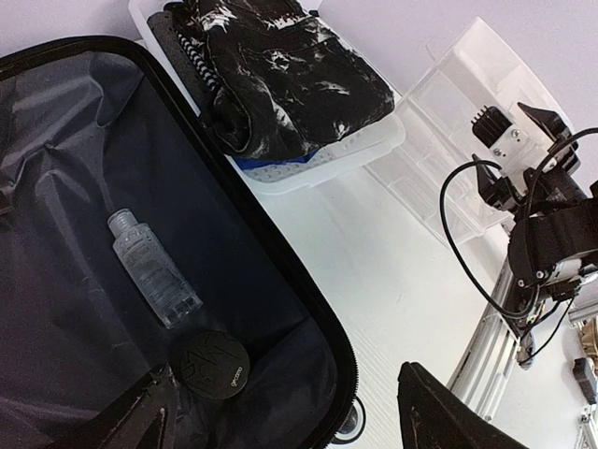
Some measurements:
Question: If you had to move the round black case at (215, 364) by hand to line it up with the gripper, which sideways direction in the image would you move it?
a: left
b: right
Answer: b

Question: Measured from the camera's view, what's the offset of the round black case at (215, 364) from the open suitcase at (65, 168) in left/right, up/down and forward/back?
a: left by 16.6cm, up by 17.7cm and back by 1.9cm
b: left by 16.6cm, down by 17.7cm and back by 1.9cm
c: right by 16.6cm, down by 17.7cm and back by 1.9cm
d: right by 16.6cm, up by 17.7cm and back by 1.9cm
Answer: c

Question: Which direction, right or left, gets the round black case at (215, 364) over to the white basket at (314, 158)?
a: left
b: right
Answer: b

Question: can you tell me if the round black case at (215, 364) is down or up from the white basket at (314, 158) in the picture?
a: up
b: down
Answer: b

